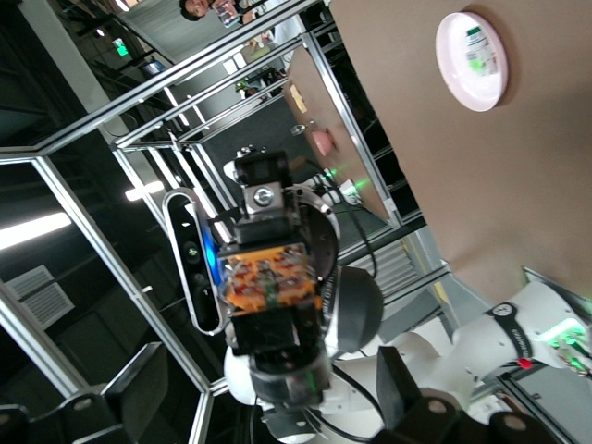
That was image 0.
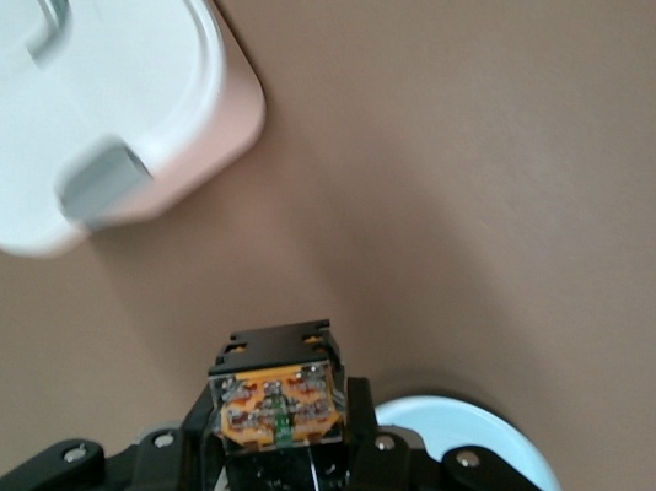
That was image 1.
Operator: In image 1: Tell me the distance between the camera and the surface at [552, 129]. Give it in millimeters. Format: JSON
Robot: {"result_mm": 371}
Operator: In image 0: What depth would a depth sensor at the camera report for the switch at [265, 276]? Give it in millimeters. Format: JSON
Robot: {"result_mm": 129}
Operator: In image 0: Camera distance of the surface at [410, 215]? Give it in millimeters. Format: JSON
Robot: {"result_mm": 2136}
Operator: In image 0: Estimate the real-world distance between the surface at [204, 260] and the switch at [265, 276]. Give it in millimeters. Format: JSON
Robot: {"result_mm": 150}
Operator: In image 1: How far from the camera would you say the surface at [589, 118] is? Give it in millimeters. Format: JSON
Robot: {"result_mm": 362}
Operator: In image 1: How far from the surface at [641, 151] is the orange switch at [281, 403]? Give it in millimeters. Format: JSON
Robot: {"result_mm": 354}
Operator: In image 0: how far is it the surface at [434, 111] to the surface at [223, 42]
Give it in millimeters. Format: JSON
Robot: {"result_mm": 809}
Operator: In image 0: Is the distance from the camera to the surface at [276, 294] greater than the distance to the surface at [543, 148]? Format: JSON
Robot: {"result": false}
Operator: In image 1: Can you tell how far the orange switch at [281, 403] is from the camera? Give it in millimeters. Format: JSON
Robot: {"result_mm": 129}
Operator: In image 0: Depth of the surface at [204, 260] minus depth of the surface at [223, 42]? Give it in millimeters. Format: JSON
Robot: {"result_mm": -1011}
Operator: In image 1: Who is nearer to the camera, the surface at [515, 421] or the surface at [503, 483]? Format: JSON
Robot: {"result": "surface at [503, 483]"}
